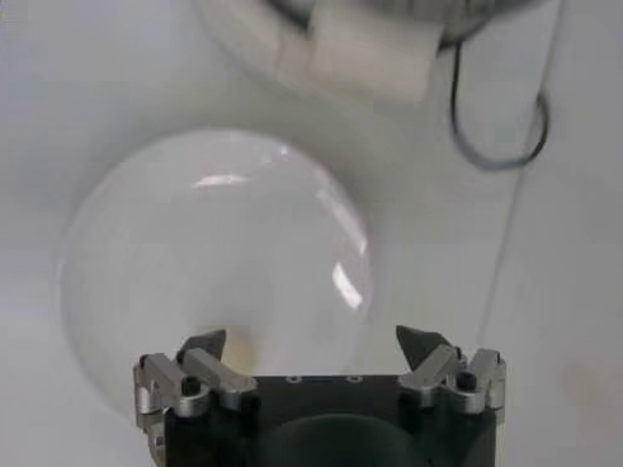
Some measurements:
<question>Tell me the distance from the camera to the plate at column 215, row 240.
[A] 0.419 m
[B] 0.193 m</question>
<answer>[A] 0.419 m</answer>
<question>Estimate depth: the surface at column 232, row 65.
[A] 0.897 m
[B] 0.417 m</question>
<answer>[B] 0.417 m</answer>
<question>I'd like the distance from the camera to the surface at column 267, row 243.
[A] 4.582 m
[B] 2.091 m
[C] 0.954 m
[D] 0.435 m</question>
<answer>[D] 0.435 m</answer>
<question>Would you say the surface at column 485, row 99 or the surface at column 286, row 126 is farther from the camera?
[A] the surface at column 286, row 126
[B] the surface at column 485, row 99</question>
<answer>[B] the surface at column 485, row 99</answer>
